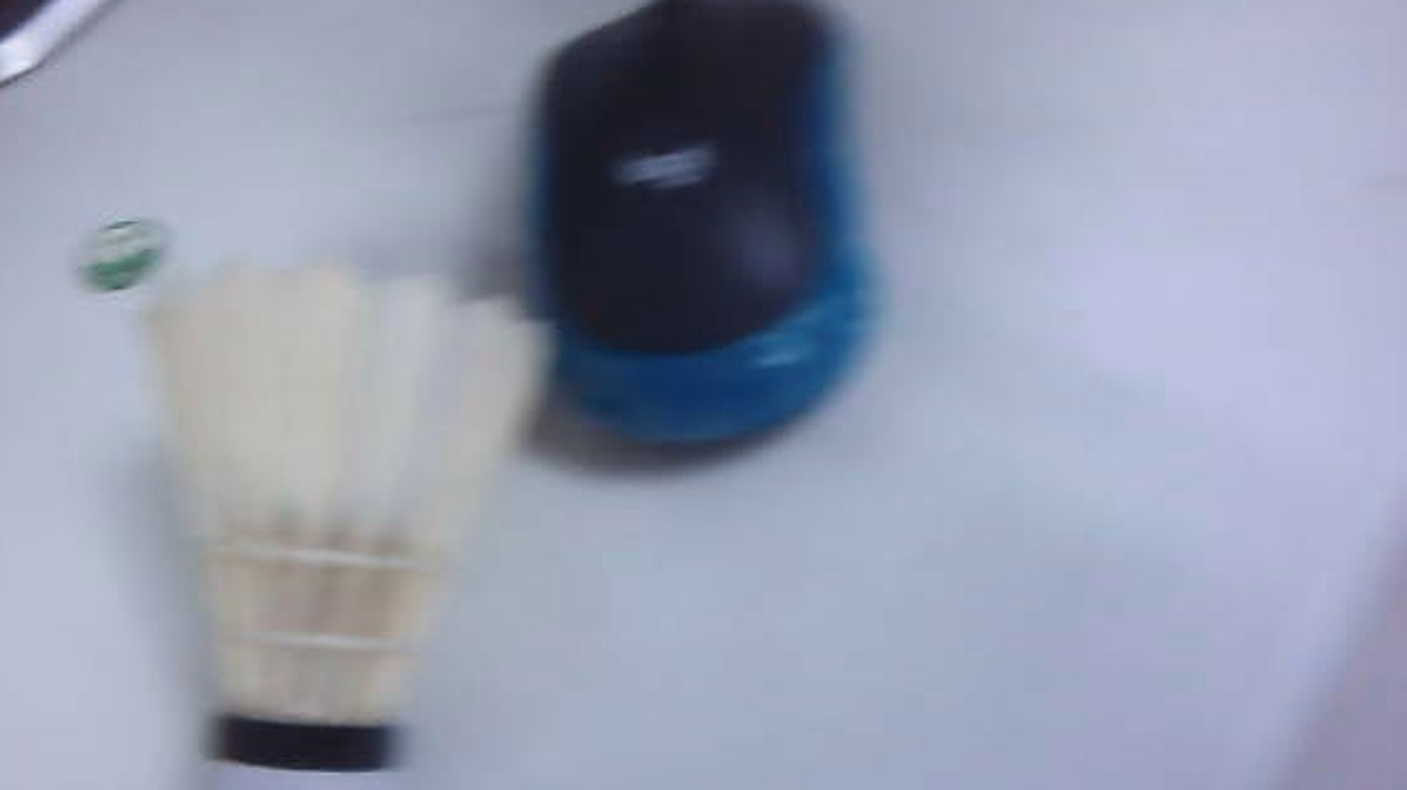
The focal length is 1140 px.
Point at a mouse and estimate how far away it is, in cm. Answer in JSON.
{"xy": [698, 255], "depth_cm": 16.9}
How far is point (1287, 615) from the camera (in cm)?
15.7
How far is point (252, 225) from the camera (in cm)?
24.3
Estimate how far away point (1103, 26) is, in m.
0.212
